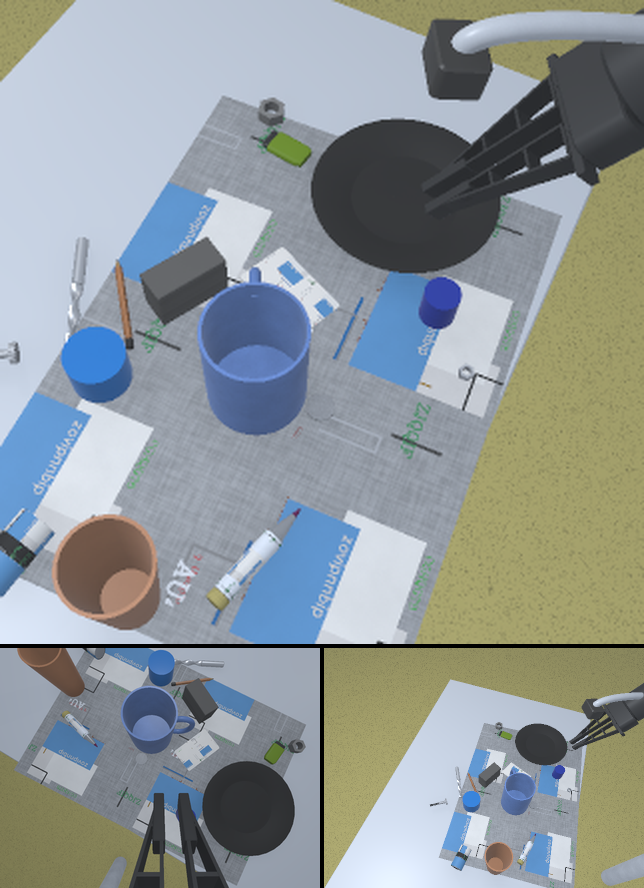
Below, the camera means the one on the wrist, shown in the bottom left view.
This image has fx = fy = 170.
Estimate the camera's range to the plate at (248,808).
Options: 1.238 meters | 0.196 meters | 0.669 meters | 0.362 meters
0.362 meters
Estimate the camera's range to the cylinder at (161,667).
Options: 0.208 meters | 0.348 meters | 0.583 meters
0.348 meters
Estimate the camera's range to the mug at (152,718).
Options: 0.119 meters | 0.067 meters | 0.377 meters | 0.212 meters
0.377 meters
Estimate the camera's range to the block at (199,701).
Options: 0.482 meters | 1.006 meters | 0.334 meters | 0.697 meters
0.334 meters
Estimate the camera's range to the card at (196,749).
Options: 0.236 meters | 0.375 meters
0.375 meters
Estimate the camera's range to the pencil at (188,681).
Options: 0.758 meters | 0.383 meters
0.383 meters
